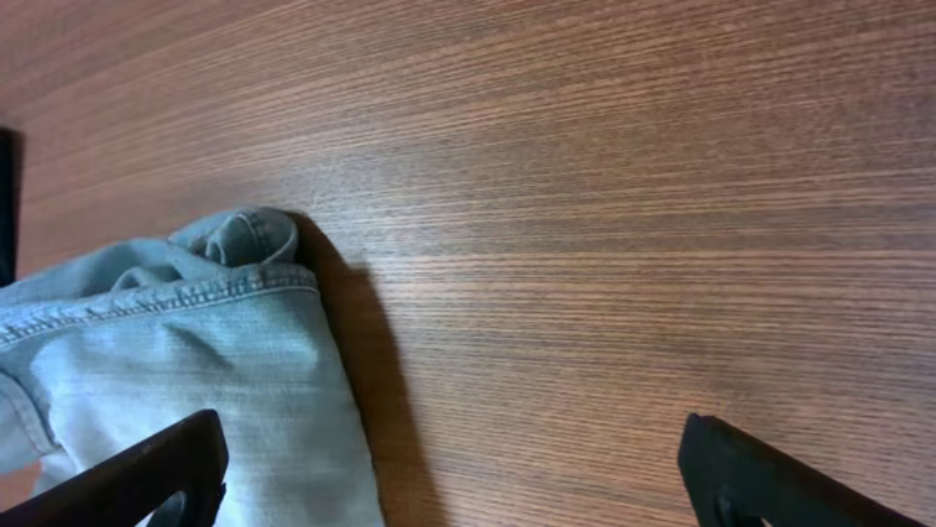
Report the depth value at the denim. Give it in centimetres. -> 21.9
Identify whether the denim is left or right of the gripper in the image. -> left
